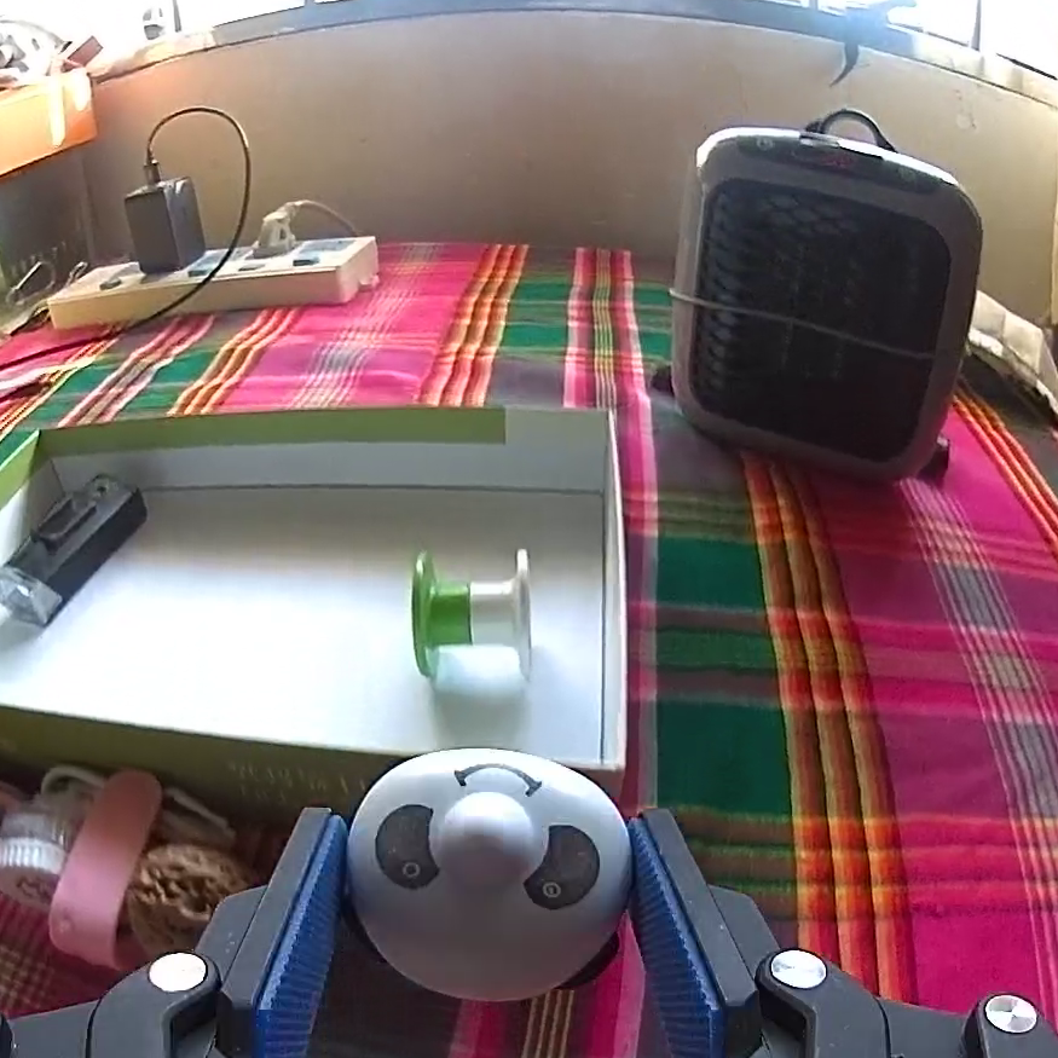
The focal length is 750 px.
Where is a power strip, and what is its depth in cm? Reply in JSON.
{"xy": [325, 269], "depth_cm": 41.9}
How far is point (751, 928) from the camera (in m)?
0.09
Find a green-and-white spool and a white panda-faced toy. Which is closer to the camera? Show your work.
Green-and-white spool: at (446, 612), depth ≈ 19.3 cm
White panda-faced toy: at (486, 863), depth ≈ 10.3 cm
Comparison: 10.3 < 19.3
Answer: white panda-faced toy
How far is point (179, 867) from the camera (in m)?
0.14
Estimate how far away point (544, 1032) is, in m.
0.14
